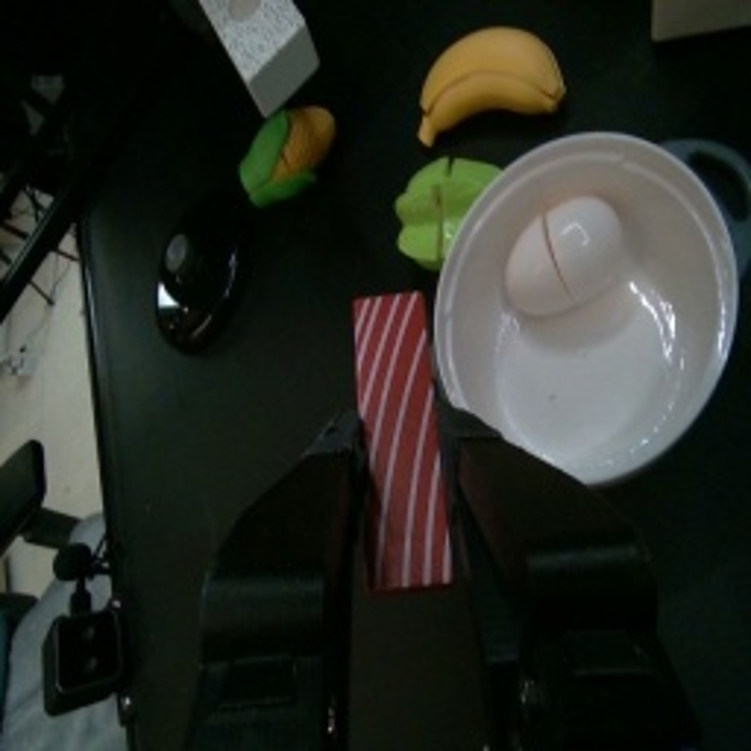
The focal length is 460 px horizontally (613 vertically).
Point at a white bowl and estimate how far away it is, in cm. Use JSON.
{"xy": [620, 356], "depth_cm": 21.7}
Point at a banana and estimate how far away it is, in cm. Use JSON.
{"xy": [488, 74], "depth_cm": 27.2}
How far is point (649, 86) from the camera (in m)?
0.24
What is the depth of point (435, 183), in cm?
26.1
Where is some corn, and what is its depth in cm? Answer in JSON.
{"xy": [288, 151], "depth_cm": 34.6}
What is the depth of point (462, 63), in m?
0.28
